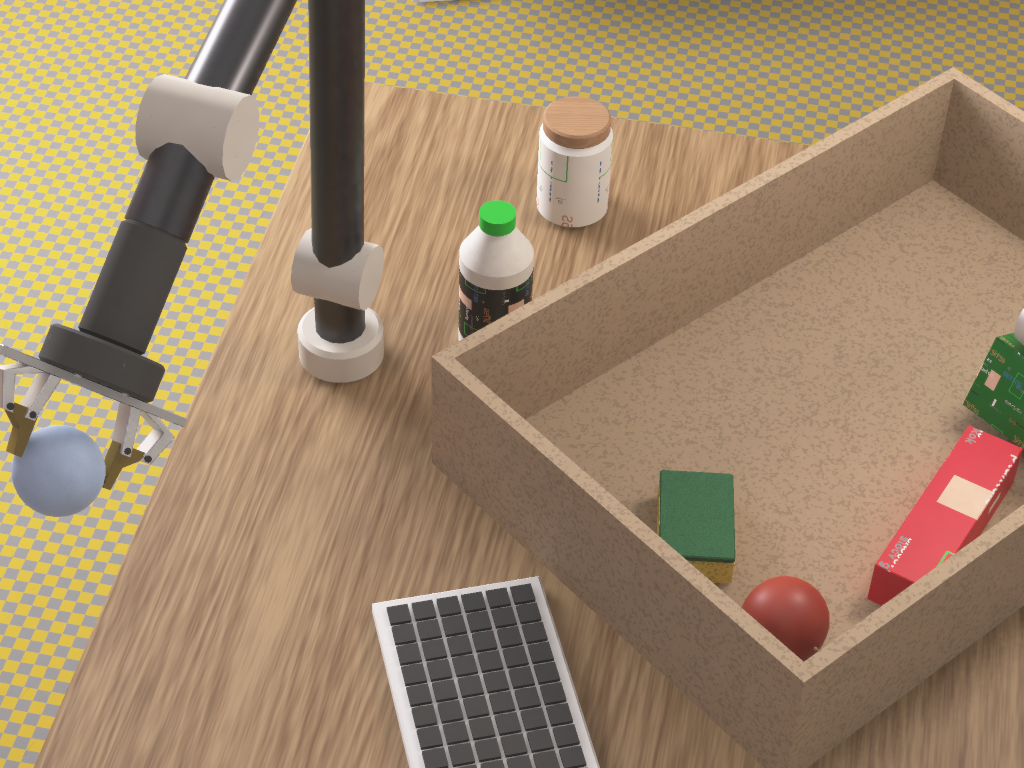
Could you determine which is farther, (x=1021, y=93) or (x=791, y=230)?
(x=1021, y=93)

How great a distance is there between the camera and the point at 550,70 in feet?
10.428

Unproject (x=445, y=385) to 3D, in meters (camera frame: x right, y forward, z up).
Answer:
(-0.051, 1.632, -0.001)

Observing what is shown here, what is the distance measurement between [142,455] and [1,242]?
163.1cm

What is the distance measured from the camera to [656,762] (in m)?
1.511

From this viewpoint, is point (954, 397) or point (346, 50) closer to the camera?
point (346, 50)

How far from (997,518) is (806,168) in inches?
13.67

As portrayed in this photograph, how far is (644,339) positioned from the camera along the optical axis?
70.80 inches

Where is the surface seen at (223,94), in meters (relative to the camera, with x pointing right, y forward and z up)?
(-0.178, 1.307, 0.179)

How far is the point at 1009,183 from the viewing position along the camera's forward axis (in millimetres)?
1902

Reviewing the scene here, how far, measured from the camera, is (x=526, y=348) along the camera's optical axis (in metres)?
1.686

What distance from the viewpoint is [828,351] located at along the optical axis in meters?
1.812

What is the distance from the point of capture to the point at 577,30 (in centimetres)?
325.2

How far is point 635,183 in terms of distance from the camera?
1970 millimetres

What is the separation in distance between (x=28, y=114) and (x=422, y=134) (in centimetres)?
123.5

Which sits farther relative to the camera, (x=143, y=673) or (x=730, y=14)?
(x=730, y=14)

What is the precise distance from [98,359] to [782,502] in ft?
2.069
